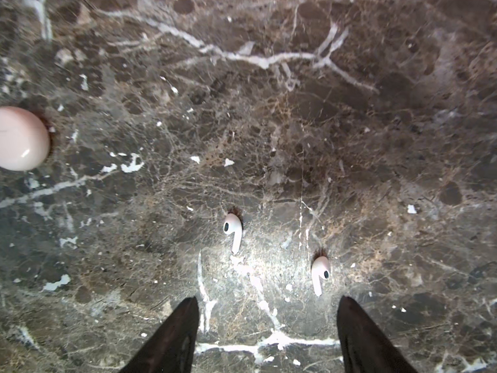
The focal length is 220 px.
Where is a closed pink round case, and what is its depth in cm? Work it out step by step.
Pixel: (15, 138)
Endpoints: (14, 107), (14, 170)
Apparent size = 170 − 107 = 63 px
Real size ≈ 4.9 cm
Distance from the camera = focal length × real size / apparent size = 220 × 4.9 / 63 = 17.1 cm
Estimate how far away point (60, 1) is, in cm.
18.0
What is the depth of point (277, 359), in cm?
19.8
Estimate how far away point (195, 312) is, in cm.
8.8
